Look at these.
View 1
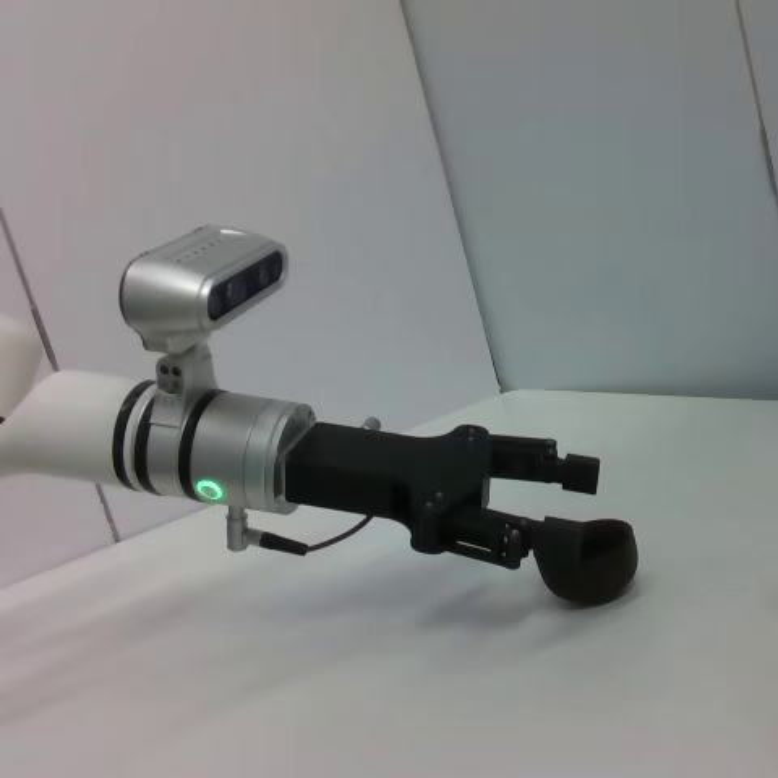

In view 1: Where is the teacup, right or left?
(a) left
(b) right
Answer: b
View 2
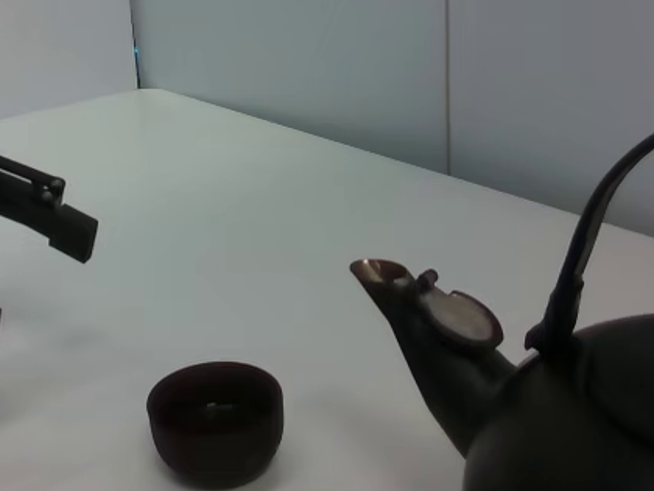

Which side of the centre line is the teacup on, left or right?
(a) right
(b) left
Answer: b
